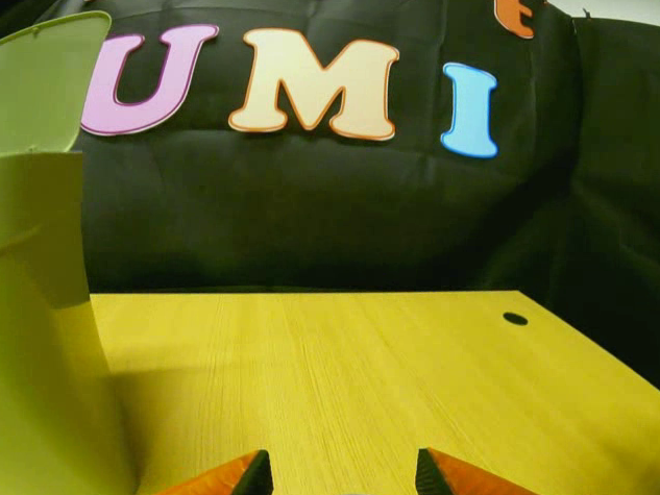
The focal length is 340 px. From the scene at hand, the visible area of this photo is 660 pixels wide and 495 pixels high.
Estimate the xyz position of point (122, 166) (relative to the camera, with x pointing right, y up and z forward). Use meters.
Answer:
(-0.393, 0.192, 0.525)

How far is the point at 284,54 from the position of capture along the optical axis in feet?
1.722

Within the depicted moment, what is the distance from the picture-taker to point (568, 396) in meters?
0.305

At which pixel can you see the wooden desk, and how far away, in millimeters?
(349, 367), 374 millimeters

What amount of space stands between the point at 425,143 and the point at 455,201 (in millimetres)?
164

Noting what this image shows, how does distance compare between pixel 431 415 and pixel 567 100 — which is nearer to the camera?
pixel 431 415

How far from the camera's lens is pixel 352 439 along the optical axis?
254 millimetres

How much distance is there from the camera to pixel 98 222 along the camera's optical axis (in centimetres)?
55.1

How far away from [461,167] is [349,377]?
55.4 centimetres

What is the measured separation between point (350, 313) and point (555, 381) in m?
0.343

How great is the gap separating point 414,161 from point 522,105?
35.2 cm

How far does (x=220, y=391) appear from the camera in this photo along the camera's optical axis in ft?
1.010

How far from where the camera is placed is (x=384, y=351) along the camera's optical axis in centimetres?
41.5

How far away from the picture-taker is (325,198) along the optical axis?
2.098 ft

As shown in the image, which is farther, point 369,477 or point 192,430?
point 192,430

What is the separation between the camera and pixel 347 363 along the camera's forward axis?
0.384 meters

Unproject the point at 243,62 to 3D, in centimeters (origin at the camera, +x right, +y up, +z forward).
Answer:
(-16.4, 40.3, 51.5)

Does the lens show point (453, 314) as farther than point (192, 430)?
Yes
